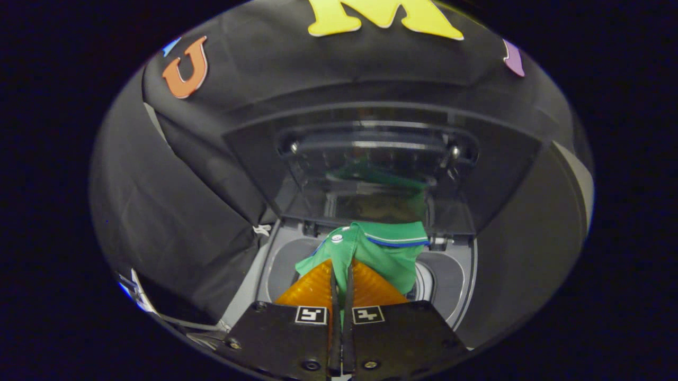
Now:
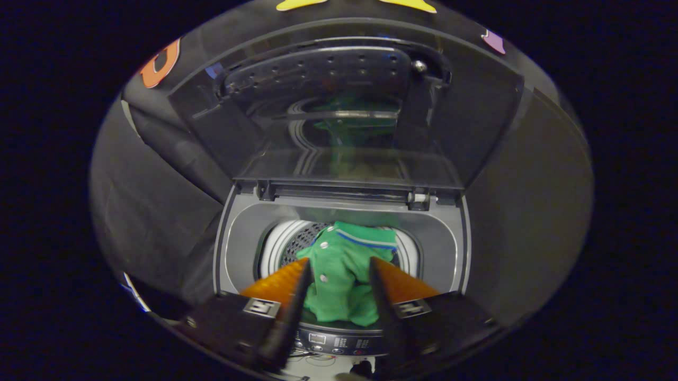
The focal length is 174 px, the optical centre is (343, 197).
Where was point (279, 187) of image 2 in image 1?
[321, 226]
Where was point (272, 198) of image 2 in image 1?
[315, 234]
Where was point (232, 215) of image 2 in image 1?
[276, 244]
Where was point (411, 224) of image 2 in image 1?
[430, 261]
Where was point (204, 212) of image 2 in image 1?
[230, 228]
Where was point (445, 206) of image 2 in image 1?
[459, 246]
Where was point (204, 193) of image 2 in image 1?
[233, 210]
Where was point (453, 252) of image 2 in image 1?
[461, 282]
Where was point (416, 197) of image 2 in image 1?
[436, 240]
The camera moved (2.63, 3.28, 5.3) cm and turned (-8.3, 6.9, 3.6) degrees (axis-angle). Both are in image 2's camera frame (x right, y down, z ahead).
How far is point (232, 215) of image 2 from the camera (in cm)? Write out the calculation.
Match in image 1: (276, 244)
Lens distortion: too large to triangulate
Estimated depth ≈ 24.3 cm
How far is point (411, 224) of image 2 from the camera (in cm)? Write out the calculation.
Match in image 1: (430, 261)
Lens distortion: too large to triangulate
Estimated depth ≈ 24.3 cm
